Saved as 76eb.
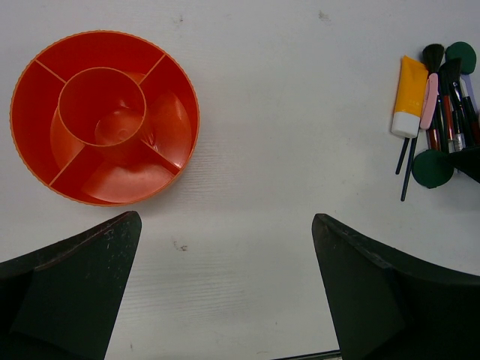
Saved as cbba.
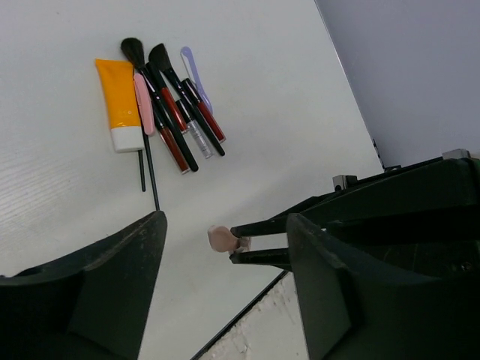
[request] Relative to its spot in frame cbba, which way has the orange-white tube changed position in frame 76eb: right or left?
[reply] Right.
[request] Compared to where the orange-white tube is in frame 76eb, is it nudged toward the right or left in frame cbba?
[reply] Left.
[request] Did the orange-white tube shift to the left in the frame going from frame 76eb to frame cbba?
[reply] Yes.
